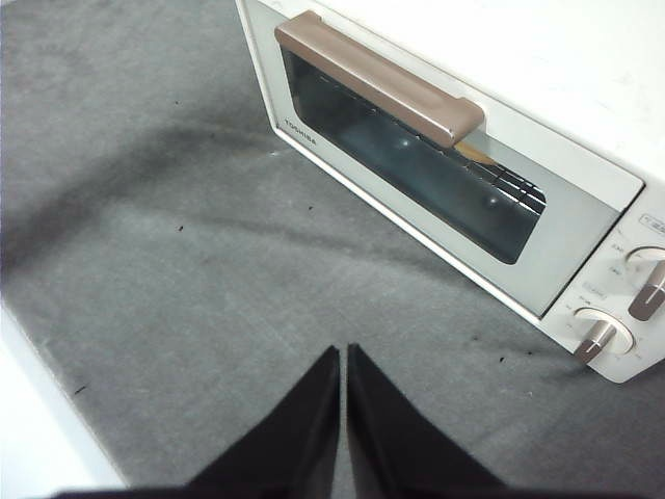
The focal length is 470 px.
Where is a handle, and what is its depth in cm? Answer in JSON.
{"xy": [444, 119], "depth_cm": 23.8}
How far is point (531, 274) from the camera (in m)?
0.315
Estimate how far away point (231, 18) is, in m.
0.612
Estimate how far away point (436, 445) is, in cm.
7.6
